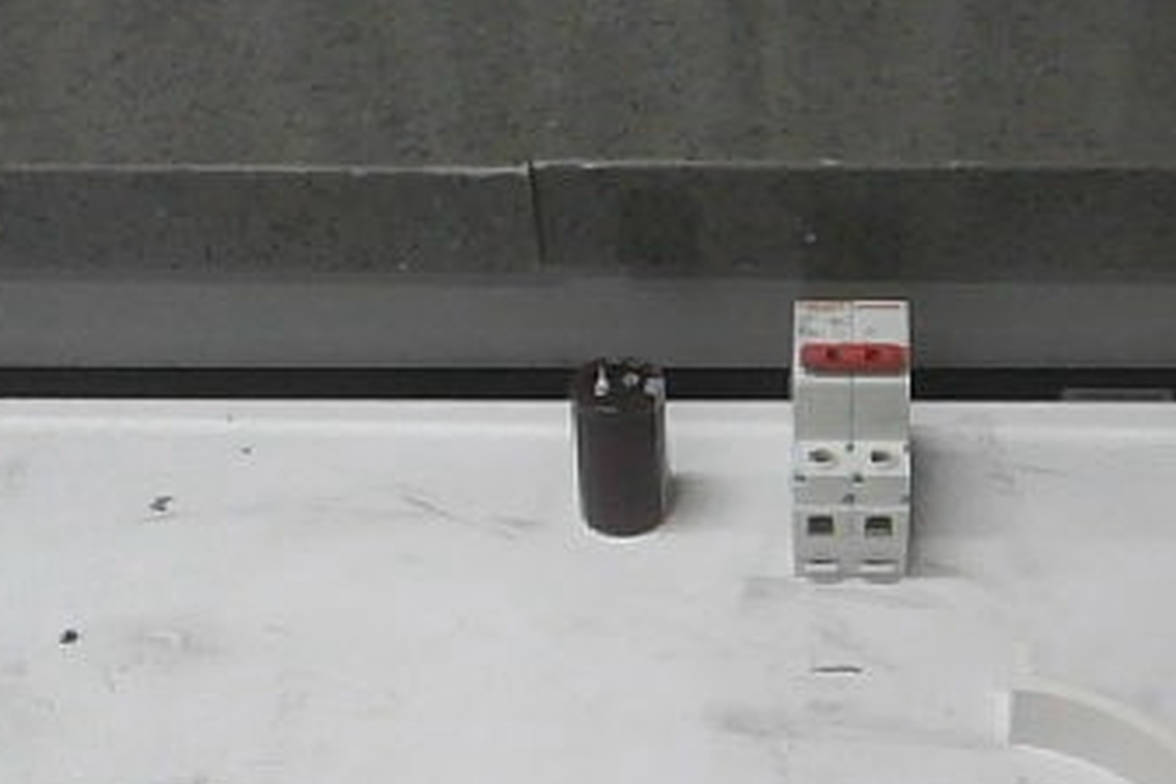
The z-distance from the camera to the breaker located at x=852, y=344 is 20.1 in.
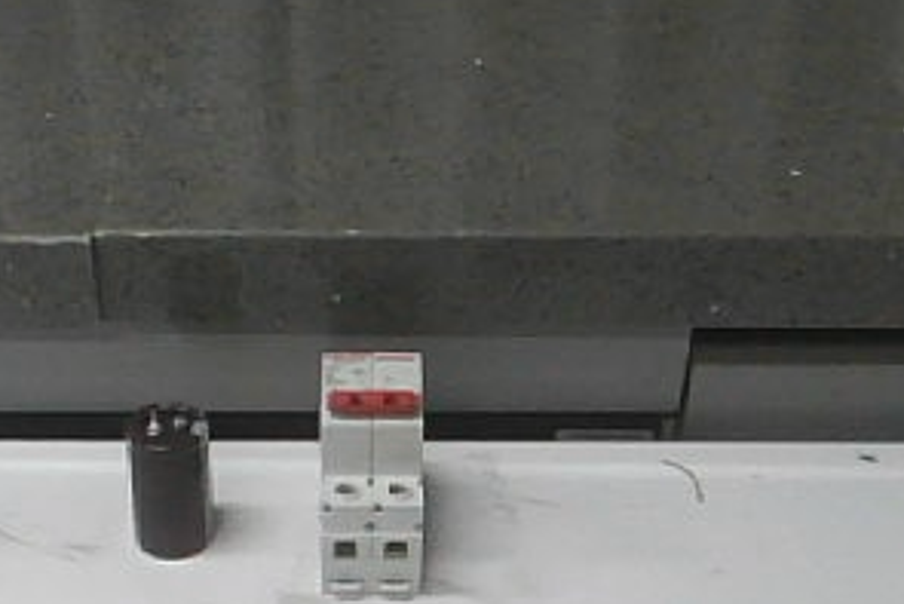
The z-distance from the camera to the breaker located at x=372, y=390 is 20.1 in.
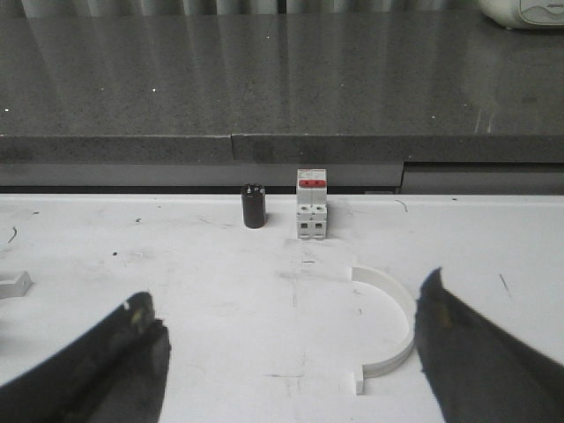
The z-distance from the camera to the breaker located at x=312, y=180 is 20.0 in.
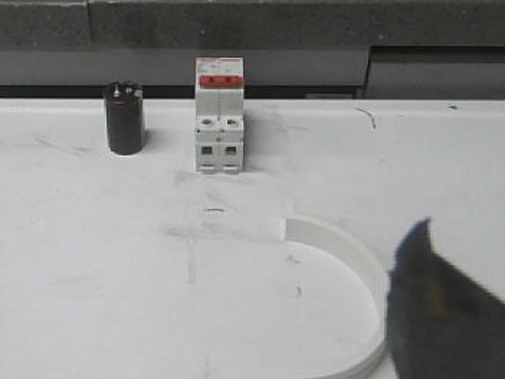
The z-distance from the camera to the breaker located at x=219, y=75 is 20.0 in.
